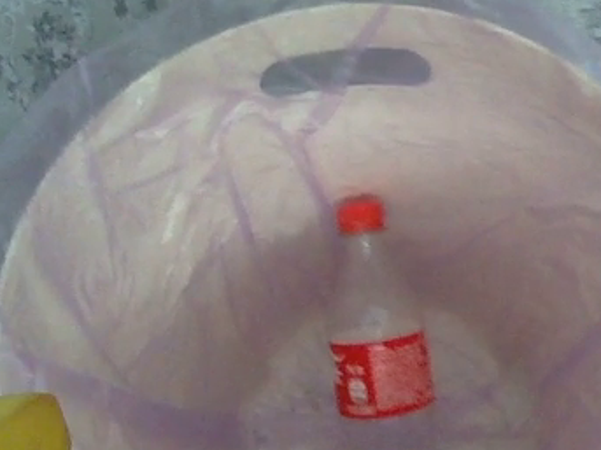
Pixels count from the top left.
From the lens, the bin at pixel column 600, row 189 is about 30.1 cm away.
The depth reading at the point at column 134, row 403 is 35.9 cm.
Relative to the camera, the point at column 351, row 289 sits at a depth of 43.9 cm.
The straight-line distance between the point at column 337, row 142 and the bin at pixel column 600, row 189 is 14.9 cm.
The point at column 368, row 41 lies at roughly 33.0 cm from the camera.
